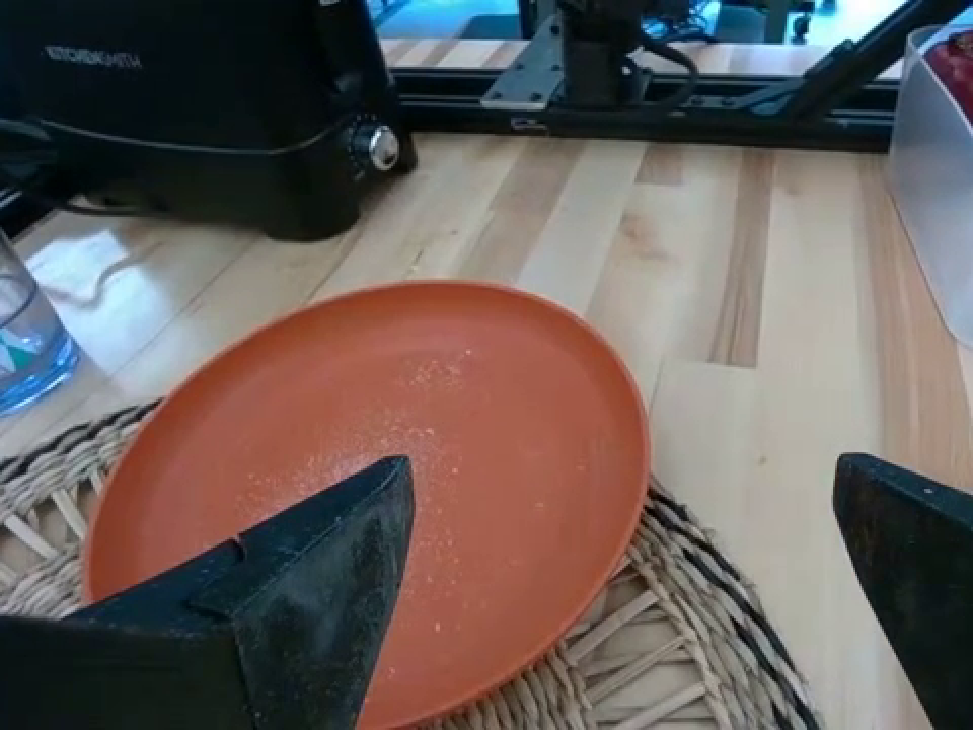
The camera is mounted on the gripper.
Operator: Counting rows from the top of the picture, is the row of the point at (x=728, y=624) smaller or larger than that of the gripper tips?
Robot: larger
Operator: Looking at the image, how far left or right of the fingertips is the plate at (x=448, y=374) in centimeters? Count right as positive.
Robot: -6.2
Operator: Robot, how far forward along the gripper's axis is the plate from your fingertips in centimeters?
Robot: 17.7
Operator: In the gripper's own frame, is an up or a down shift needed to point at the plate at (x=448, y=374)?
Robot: down
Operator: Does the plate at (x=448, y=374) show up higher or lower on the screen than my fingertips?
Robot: higher
